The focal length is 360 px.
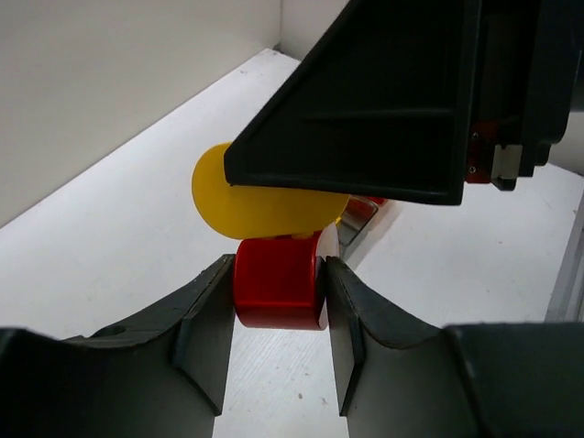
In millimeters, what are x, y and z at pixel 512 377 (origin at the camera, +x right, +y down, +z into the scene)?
(19, 14, 31)

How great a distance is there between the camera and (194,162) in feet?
2.010

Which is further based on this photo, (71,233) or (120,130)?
(120,130)

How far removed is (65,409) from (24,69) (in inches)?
21.96

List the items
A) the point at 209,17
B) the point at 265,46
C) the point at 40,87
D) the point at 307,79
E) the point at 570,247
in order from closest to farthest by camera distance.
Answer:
the point at 307,79, the point at 40,87, the point at 570,247, the point at 209,17, the point at 265,46

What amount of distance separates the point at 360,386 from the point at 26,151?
1.939 feet

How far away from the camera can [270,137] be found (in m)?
0.118

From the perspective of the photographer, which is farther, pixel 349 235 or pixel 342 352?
pixel 349 235

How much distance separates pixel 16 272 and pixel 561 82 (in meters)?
0.602

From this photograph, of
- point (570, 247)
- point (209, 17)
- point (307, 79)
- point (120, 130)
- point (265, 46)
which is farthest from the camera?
point (265, 46)

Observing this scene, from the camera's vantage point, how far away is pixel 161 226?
21.00 inches

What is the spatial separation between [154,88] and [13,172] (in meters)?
0.259

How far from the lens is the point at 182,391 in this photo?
0.274 feet

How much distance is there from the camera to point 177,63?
25.55 inches

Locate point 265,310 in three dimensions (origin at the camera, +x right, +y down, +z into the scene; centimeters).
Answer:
(-1.0, 3.4, 13.1)

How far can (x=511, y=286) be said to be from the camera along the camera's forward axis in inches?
19.13

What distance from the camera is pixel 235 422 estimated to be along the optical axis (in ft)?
1.257

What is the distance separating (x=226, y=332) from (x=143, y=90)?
0.597 meters

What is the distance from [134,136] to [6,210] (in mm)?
228

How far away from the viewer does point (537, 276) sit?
495mm

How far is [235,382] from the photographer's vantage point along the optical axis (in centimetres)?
40.7

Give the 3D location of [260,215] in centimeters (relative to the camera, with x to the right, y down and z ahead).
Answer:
(-1.2, -0.1, 13.8)

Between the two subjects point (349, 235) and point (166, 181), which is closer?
point (349, 235)
